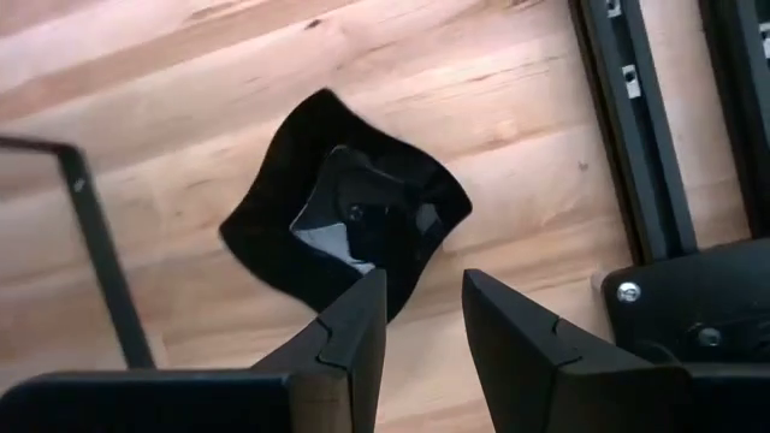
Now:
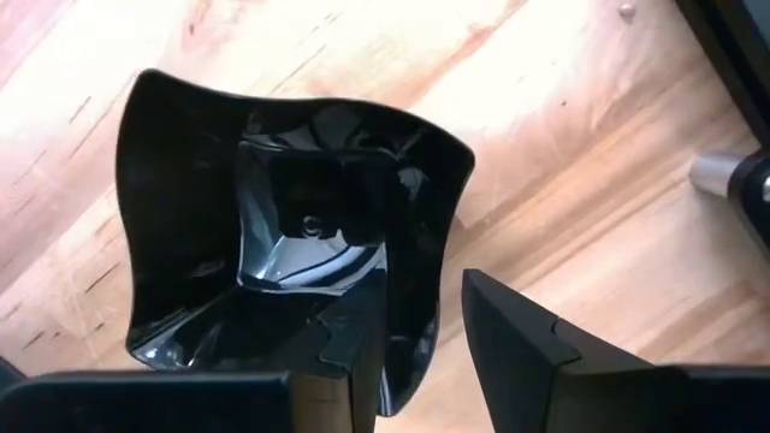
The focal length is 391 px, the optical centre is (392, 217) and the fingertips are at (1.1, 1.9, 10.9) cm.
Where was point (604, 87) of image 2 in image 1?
[556, 201]
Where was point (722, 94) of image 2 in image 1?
[622, 235]
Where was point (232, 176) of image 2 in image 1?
[322, 162]
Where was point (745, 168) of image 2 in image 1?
[612, 274]
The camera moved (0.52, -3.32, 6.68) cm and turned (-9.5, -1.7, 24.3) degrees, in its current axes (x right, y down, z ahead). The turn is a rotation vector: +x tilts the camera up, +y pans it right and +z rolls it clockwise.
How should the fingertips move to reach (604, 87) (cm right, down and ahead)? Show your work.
Match in image 1: (556, 201)
Lens distortion: small
Without the rotation = (556, 201) rotated by (9.5, 1.7, -24.3) degrees = (539, 64)
Parallax in x = 539 - 604 = -65 px
Pixels from centre = 539 - 392 = 147 px
Depth = (focal length × move right - pixels from centre × move ahead) / parallax = (391 × 0.52 - 147 × 6.68) / (-65) = (203.32 - 981.96) / (-65) = -778.64 / (-65) = 12.0 cm
Right of the camera = (x - centre x) × depth / focal length = (604 - 392) × 12.0 / 391 = 6.5 cm
Down from the camera = (y - centre y) × depth / focal length = (87 - 217) × 12.0 / 391 = -4.0 cm
Offset = (right, down, depth) - fingertips = (6.5, -4.0, 12.0) - (1.1, 1.9, 10.9) = (5.4, -5.9, 1.1) cm
Is that point where the fingertips would close? no
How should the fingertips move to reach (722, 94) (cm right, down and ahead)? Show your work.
Match in image 1: (622, 235)
Lens distortion: small
Without the rotation = (622, 235) rotated by (9.5, 1.7, -24.3) degrees = (617, 68)
Parallax in x = 617 - 722 = -105 px
Pixels from centre = 617 - 392 = 225 px
Depth = (focal length × move right - pixels from centre × move ahead) / parallax = (391 × 0.52 - 225 × 6.68) / (-105) = (203.32 - 1503) / (-105) = -1299.68 / (-105) = 12.4 cm
Right of the camera ≈ 10.6 cm
Down from the camera ≈ -4.0 cm
Offset = (right, down, depth) - fingertips = (10.6, -4.0, 12.4) - (1.1, 1.9, 10.9) = (9.5, -5.9, 1.5) cm
Is that point where the fingertips would close? no
